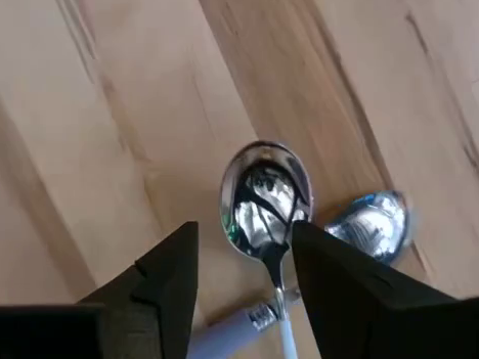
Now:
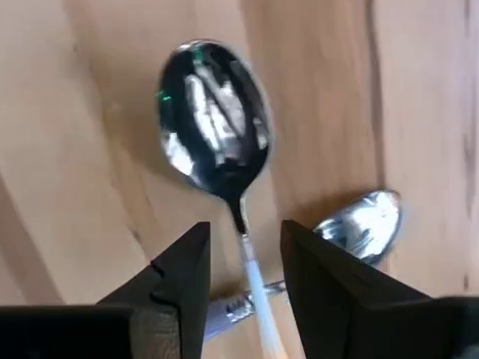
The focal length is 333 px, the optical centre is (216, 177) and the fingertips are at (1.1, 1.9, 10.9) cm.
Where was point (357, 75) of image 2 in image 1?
[346, 117]
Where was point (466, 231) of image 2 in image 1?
out of view
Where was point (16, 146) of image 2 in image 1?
[86, 217]
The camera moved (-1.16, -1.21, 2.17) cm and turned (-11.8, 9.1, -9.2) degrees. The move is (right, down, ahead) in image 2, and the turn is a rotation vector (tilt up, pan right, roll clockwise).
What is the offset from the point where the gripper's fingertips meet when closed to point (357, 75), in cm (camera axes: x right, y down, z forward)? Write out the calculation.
Same point in image 1: (346, 117)
Lens distortion: small
Corrected for the turn = (346, 117) rotated by (11.8, -9.1, 9.2) degrees = (307, 66)
Disparity in x = 307 - 357 = -50 px
Pixels from centre = 307 - 216 = 91 px
Depth = (focal length · move right - pixels from centre · move ahead) / disparity = (333 · (-1.16) - 91 · 2.17) / (-50) = (-386.28 - 197.47) / (-50) = -583.75 / (-50) = 11.7 cm
Right of the camera = (x - centre x) · depth / focal length = (357 - 216) · 11.7 / 333 = 5.0 cm
Down from the camera = (y - centre y) · depth / focal length = (75 - 177) · 11.7 / 333 = -3.6 cm
Offset = (right, down, depth) - fingertips = (5.0, -3.6, 11.7) - (1.1, 1.9, 10.9) = (3.9, -5.5, 0.8) cm
Is that point where the fingertips would close? no
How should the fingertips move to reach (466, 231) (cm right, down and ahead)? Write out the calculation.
Same point in image 1: out of view, so can't triangulate
Depth by eye ≈ 14.1 cm
Right of the camera = (x - centre x) · depth / focal length = (466 - 216) · 14.1 / 333 = 10.6 cm
Down from the camera = (y - centre y) · depth / focal length = (231 - 177) · 14.1 / 333 = 2.3 cm
Offset = (right, down, depth) - fingertips = (10.6, 2.3, 14.1) - (1.1, 1.9, 10.9) = (9.5, 0.4, 3.2) cm
Is that point where the fingertips would close? no
